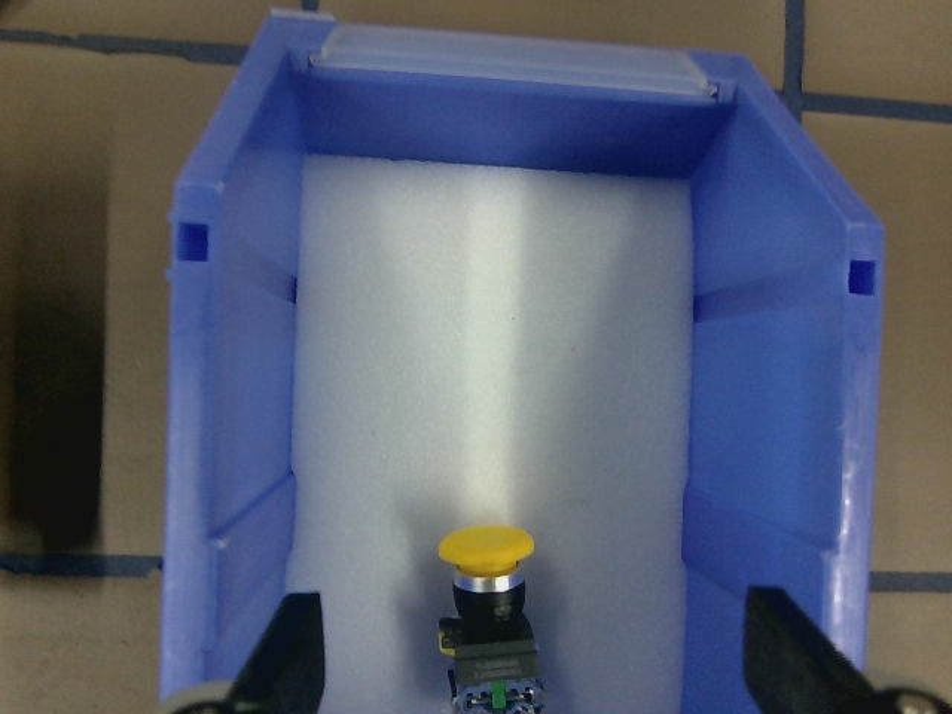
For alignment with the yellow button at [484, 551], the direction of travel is left.
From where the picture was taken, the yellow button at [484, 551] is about twenty-seven centimetres away.
